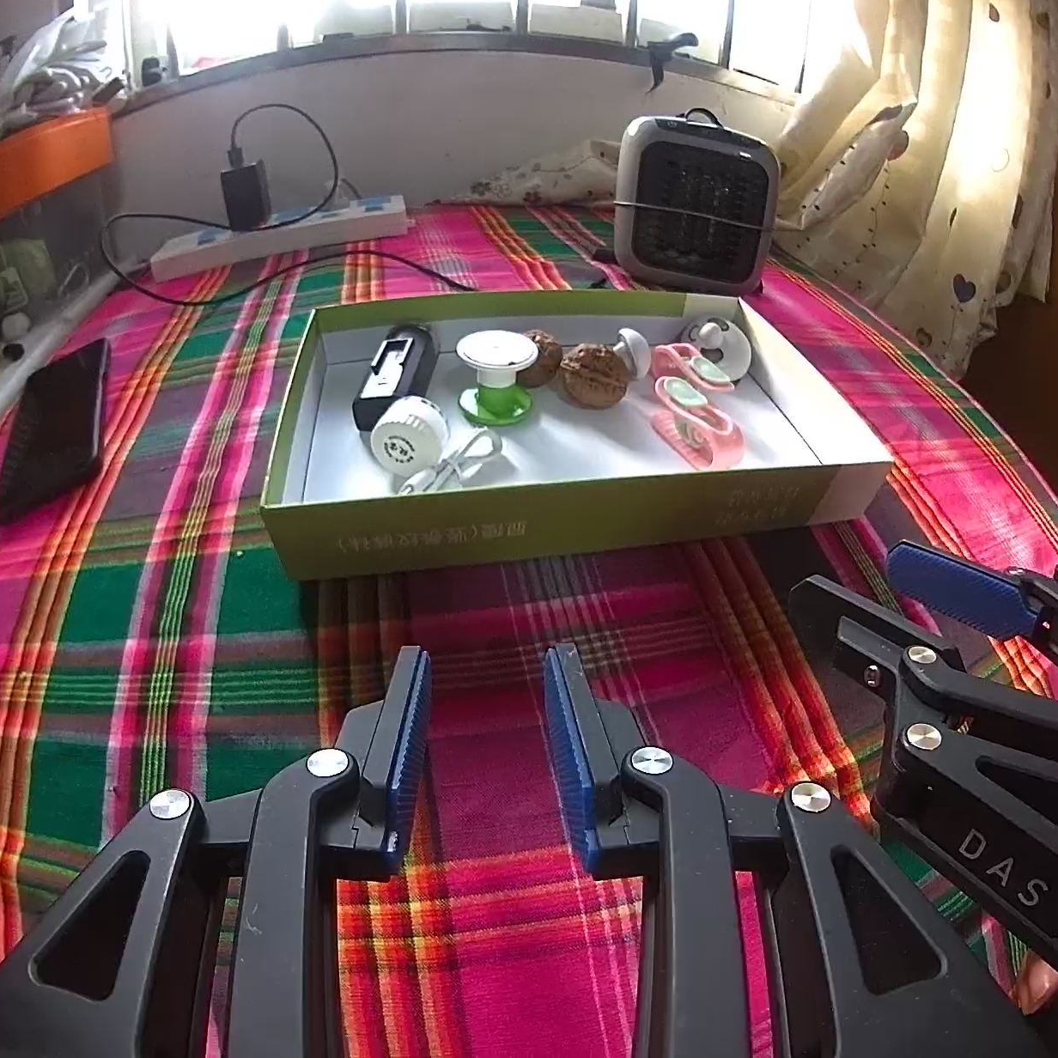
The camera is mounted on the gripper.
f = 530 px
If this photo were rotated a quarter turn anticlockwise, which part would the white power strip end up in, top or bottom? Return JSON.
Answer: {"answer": "bottom"}
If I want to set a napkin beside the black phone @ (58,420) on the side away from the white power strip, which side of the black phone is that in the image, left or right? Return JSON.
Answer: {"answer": "left"}
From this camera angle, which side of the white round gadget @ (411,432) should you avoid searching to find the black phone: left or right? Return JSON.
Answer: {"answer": "right"}
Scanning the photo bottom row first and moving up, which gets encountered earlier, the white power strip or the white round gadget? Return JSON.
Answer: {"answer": "the white round gadget"}
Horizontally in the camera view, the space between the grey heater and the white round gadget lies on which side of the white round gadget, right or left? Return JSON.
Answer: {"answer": "right"}
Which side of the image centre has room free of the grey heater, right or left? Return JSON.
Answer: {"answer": "left"}
